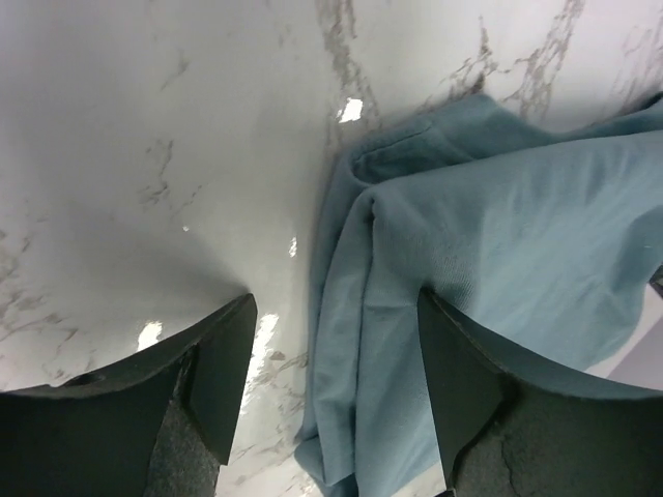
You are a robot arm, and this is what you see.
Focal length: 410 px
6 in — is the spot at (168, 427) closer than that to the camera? Yes
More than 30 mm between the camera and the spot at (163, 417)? Yes
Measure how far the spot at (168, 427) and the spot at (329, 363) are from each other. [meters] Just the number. 0.107
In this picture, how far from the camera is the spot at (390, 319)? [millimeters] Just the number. 154
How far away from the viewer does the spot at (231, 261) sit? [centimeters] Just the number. 13.7
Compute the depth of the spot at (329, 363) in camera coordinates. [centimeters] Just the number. 17.6
